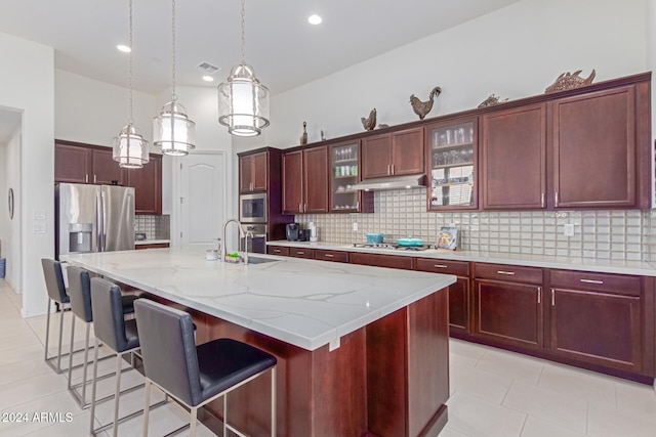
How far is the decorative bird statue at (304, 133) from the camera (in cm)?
518.8
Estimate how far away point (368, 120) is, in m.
4.29
